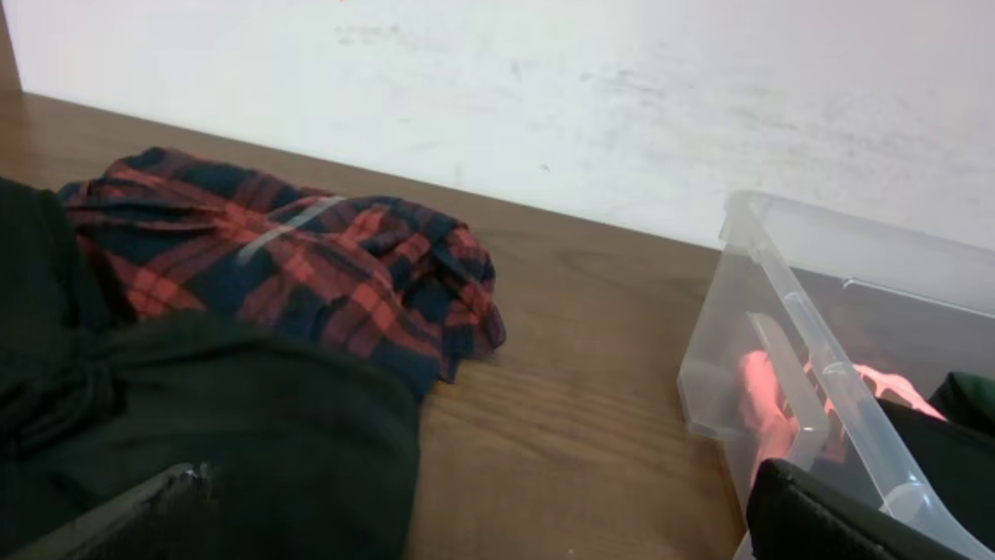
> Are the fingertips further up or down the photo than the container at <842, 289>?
down
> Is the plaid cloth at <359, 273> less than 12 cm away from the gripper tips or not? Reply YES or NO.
NO
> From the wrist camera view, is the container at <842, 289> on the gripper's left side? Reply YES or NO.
NO
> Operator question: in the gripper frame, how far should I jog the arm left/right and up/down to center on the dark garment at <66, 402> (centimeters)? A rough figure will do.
15 cm to the left, 6 cm down
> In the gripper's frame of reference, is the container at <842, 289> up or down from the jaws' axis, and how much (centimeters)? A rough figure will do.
9 cm down
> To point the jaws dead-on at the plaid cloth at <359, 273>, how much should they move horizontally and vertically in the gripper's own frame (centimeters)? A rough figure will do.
6 cm to the left, 6 cm down
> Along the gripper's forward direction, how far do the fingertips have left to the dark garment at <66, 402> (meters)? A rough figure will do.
0.10 m
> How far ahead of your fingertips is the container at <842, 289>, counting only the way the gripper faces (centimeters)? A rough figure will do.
27 cm
